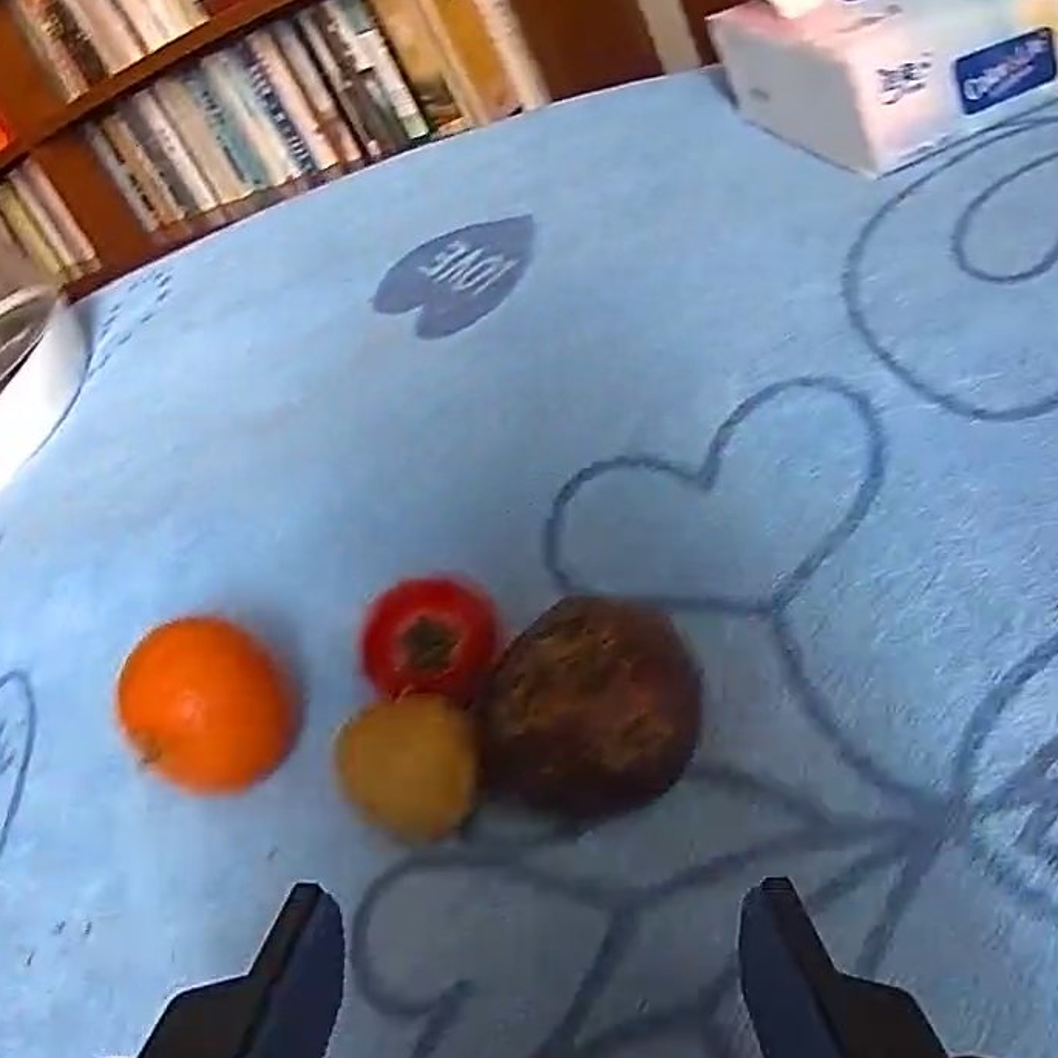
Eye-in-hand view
Jaw opening for the tan fruit at pixel (x=408, y=765)? [mm] 26 mm
Which one is closer to the lens, the tissue box or the red fruit at pixel (x=431, y=634), in this image? The red fruit
Report the point-to-point distance between the tissue box at pixel (x=922, y=59) and the red fruit at pixel (x=431, y=634). [mm] 234 mm
How far is the dark brown fruit at pixel (x=590, y=708) from me, looking through this camera? [mm] 156 mm
